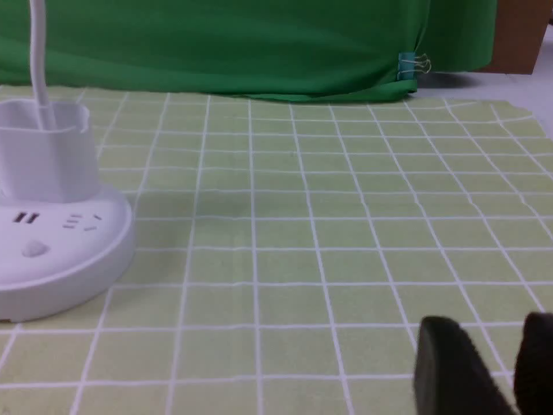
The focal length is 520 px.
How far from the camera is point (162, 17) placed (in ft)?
1.92

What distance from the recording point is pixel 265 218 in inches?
16.71

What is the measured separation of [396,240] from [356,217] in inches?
1.57

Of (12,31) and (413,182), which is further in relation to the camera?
(12,31)

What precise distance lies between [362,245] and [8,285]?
0.799ft

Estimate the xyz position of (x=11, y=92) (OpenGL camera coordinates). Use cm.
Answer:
(-29.7, 12.9, -59.6)

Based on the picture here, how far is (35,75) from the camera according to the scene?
34.9 cm

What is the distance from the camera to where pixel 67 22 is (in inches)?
23.31

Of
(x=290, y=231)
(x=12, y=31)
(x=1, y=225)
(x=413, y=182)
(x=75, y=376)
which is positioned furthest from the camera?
(x=12, y=31)

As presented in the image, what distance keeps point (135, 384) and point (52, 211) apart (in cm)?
14.3

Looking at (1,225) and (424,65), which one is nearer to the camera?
(1,225)

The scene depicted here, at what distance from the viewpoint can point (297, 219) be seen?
42.6 cm

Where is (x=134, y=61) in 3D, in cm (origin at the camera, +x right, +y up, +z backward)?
(-16.5, 16.9, -61.5)

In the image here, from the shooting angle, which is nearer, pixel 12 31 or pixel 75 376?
pixel 75 376

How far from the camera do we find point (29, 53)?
605mm

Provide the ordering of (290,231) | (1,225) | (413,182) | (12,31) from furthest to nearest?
(12,31)
(413,182)
(290,231)
(1,225)

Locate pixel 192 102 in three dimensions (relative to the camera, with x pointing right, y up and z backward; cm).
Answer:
(-9.6, 12.1, -60.4)

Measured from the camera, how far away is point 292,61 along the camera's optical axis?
619mm

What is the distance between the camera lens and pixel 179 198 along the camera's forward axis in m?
0.44

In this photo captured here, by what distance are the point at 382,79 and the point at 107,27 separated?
327mm

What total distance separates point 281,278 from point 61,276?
0.14 metres

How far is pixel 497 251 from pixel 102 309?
11.72 inches

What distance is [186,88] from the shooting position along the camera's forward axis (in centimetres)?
62.3
